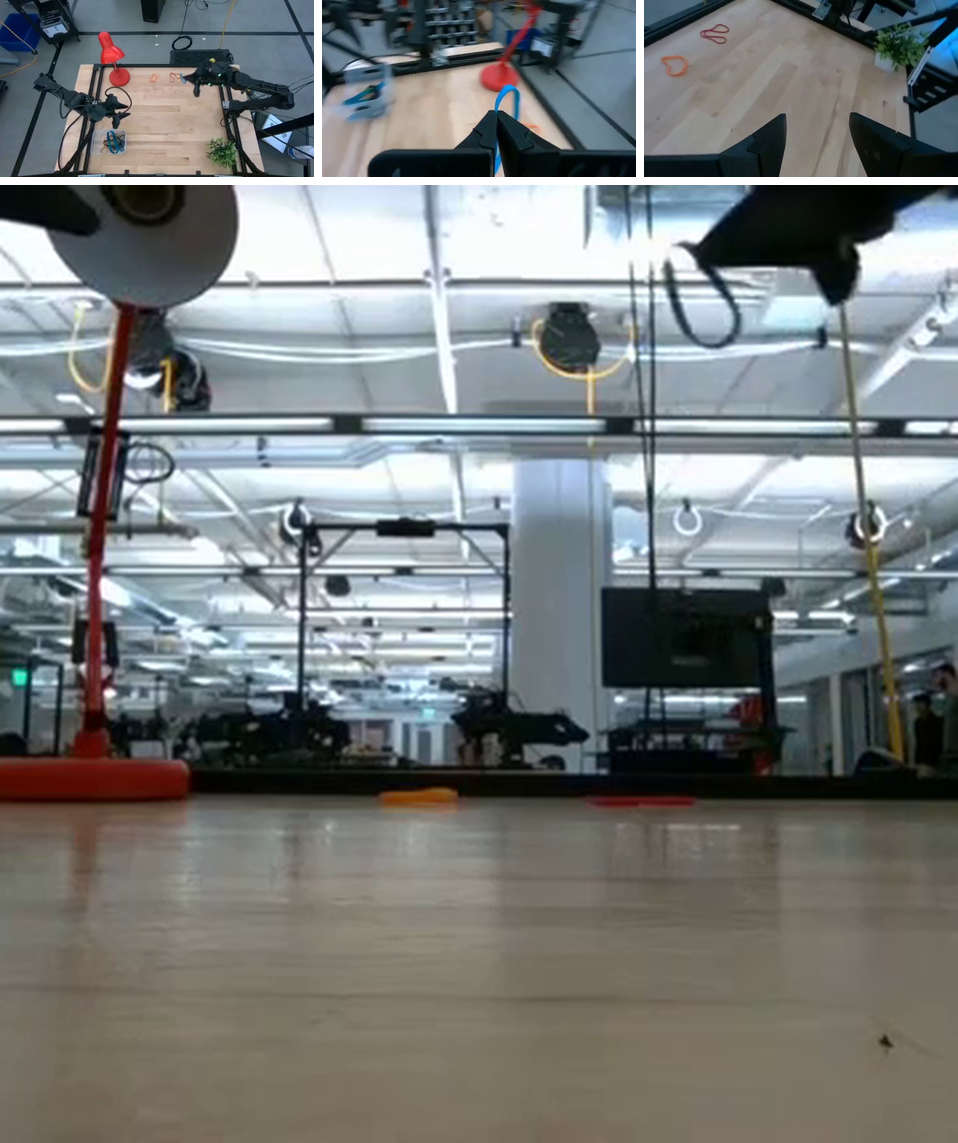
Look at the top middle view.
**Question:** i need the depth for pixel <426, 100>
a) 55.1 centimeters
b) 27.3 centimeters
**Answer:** a

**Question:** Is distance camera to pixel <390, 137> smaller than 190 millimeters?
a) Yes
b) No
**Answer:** b

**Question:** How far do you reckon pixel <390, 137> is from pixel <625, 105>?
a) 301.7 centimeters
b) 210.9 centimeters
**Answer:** b

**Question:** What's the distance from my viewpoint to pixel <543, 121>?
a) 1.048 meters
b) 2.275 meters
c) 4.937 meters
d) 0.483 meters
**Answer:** d

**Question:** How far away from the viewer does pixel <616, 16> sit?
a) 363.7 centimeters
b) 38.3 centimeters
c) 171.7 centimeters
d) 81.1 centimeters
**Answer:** a

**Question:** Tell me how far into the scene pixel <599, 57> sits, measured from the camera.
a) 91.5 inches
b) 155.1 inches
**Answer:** a

